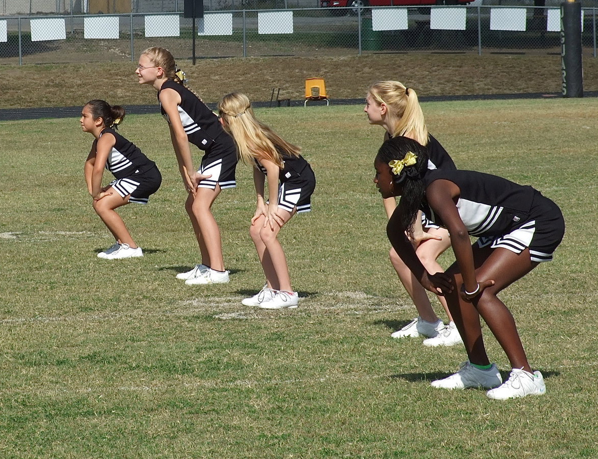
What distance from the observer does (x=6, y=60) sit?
76.2m

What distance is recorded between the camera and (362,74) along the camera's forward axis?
72123 mm

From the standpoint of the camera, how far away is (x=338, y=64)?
244ft

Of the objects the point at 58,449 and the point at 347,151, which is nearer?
the point at 58,449

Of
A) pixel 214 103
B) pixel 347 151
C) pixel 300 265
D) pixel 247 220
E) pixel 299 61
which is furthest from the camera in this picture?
pixel 299 61

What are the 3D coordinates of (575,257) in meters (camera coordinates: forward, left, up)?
(16.85, -2.64, -0.27)

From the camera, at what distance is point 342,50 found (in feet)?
262

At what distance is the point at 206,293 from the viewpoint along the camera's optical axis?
14828 millimetres

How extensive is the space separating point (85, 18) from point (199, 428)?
6593cm

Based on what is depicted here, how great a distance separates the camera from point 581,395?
9267mm

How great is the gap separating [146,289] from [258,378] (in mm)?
5103

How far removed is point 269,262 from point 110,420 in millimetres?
5303

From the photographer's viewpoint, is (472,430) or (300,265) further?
(300,265)

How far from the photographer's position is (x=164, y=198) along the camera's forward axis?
25576 mm

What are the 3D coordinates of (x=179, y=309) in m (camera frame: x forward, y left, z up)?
(13.73, 0.93, -0.62)

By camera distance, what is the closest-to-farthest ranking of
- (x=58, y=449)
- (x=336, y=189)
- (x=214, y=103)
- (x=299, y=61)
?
(x=58, y=449)
(x=336, y=189)
(x=214, y=103)
(x=299, y=61)

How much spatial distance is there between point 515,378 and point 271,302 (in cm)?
476

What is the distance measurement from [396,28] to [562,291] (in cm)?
6295

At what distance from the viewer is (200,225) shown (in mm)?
15687

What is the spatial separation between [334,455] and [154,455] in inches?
31.8

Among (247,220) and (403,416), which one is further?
(247,220)

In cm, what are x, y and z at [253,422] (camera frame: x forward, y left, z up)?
(875, 22, -96)

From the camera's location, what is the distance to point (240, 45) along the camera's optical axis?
7999cm
